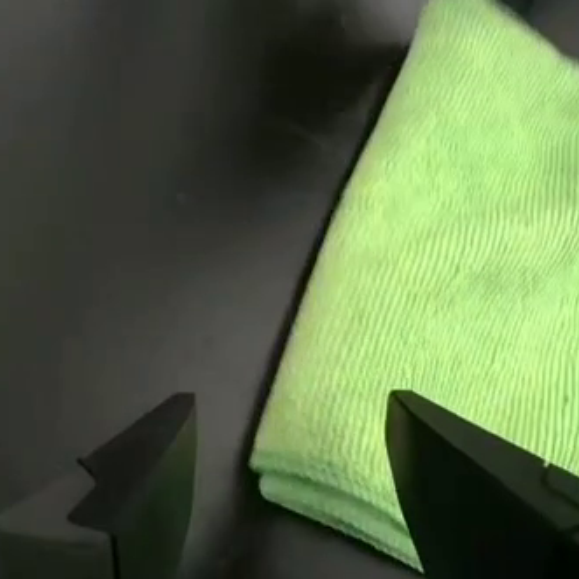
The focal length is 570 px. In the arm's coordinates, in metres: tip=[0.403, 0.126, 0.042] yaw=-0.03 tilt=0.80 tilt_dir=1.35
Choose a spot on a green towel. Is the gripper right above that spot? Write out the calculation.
Green towel: at (541, 287)
Where the gripper would land: (245, 453)
Error right in the picture ≈ 0.090 m
Error up in the picture ≈ 0.052 m
Picture right, in the arm's axes = (cos(yaw), sin(yaw)) = (cos(-0.03), sin(-0.03)) = (1.000, -0.030)
Picture up, in the arm's axes = (-sin(yaw), cos(yaw)) = (0.030, 1.000)
Move = error right · picture right + error up · picture up = 0.090 · (1.000, -0.030) + 0.052 · (0.030, 1.000) = (0.092, 0.049) m
Target = tip + move = (0.403, 0.126) + (0.092, 0.049) = (0.495, 0.175) m
Distance to move = √(0.092² + 0.049²) = 0.104 m
Lined up (within 0.02 m)? 0.104 ≥ 0.02, so no
